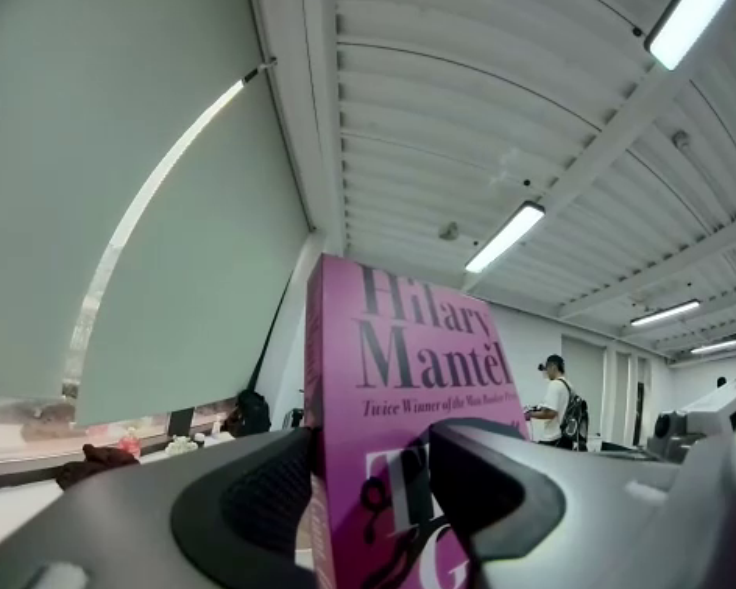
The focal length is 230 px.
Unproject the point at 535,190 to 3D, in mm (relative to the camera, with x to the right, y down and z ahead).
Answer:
(1482, -959, 1753)

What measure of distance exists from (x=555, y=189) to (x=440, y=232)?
3.604 ft

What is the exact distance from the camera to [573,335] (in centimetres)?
356.6

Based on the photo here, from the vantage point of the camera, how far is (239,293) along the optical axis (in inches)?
60.22

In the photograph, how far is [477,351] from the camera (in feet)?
0.452

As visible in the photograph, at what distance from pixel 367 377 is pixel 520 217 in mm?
2037

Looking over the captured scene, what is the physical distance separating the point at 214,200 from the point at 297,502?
4.501 ft

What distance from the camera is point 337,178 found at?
2.131 m

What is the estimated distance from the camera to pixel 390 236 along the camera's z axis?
305.5 centimetres

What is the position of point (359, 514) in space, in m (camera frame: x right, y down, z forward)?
(-0.004, 0.090, 0.072)

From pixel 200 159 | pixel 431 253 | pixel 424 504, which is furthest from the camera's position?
pixel 431 253

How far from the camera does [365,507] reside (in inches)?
2.94

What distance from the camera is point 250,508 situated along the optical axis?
1.88 inches

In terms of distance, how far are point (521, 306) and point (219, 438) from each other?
14.325 ft

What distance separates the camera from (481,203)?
83.45 inches

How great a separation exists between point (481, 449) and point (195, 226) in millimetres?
1313

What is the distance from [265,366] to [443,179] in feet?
8.066

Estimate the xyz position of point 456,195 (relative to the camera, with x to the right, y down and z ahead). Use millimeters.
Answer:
(849, -980, 2134)

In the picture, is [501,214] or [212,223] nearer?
[212,223]

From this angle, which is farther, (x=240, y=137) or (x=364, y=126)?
(x=364, y=126)

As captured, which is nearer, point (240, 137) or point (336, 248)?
point (240, 137)

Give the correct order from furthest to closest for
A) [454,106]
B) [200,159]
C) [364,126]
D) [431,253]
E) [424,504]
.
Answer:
[431,253] → [364,126] → [454,106] → [200,159] → [424,504]

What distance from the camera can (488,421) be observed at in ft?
0.383
